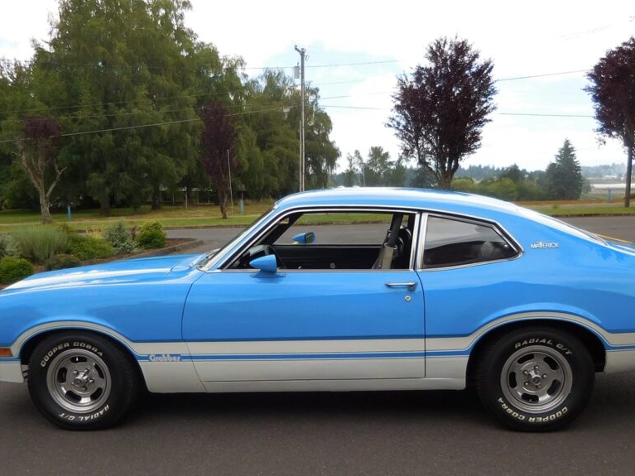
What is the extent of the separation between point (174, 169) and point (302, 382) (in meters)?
39.8

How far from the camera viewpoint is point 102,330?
3.39m

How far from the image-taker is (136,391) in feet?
11.5

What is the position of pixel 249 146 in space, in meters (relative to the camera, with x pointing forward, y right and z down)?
(46.82, -5.88, -8.02)

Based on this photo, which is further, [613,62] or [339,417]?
[613,62]

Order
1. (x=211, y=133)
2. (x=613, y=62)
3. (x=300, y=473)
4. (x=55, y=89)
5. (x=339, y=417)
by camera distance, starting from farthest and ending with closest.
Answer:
(x=55, y=89)
(x=211, y=133)
(x=613, y=62)
(x=339, y=417)
(x=300, y=473)

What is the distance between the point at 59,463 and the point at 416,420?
7.19ft

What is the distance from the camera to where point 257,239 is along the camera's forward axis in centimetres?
352

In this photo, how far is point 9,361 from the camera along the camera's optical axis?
354 centimetres

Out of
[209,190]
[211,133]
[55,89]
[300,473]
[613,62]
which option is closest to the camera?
[300,473]

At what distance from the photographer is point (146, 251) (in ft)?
44.2

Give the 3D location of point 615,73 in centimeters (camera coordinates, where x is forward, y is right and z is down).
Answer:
(2554, 1479, -818)

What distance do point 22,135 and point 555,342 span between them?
120ft

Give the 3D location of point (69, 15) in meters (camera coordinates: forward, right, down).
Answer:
(40.56, -18.34, -16.49)

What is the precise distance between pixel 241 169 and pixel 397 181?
41.0 ft

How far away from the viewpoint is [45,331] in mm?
3464

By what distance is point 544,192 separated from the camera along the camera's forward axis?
204 feet

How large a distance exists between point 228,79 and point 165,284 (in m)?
47.8

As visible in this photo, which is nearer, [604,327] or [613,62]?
[604,327]

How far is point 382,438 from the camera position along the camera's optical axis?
10.9 feet

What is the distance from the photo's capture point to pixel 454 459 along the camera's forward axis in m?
3.00

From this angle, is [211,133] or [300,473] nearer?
[300,473]

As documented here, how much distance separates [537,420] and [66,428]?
304 centimetres
